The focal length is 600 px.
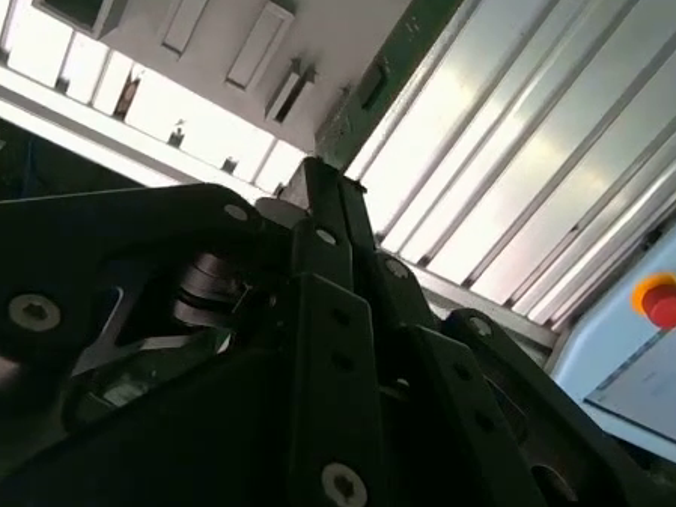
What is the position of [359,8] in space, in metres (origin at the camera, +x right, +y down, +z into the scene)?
(0.012, -0.142, 0.341)

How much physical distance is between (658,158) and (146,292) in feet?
1.310

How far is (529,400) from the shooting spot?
11.2cm

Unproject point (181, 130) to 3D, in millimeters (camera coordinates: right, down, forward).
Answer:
(-104, -82, 387)

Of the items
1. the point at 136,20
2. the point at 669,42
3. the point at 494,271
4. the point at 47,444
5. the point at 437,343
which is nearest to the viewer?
the point at 47,444

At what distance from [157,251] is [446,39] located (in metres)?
0.312

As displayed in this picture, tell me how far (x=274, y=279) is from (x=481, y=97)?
303 mm

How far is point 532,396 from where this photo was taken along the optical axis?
4.42 inches

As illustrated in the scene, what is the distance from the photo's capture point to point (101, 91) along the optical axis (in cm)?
36.8

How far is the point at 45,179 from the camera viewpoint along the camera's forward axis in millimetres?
1272

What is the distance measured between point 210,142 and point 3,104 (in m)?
0.136

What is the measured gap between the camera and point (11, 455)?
65 millimetres

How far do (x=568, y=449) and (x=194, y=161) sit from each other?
0.337 meters

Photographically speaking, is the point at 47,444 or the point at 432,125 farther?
the point at 432,125

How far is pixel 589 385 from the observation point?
47.7cm

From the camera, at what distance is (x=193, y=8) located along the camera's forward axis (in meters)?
0.327

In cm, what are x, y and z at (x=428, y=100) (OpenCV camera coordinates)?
(5.7, -9.8, 38.2)

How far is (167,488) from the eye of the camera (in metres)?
0.062

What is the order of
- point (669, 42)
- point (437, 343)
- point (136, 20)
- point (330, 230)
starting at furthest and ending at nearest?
point (669, 42)
point (136, 20)
point (330, 230)
point (437, 343)

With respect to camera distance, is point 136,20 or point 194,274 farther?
point 136,20

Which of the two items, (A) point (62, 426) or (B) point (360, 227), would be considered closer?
(A) point (62, 426)

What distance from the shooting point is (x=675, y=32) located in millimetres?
365

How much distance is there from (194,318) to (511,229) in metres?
0.362
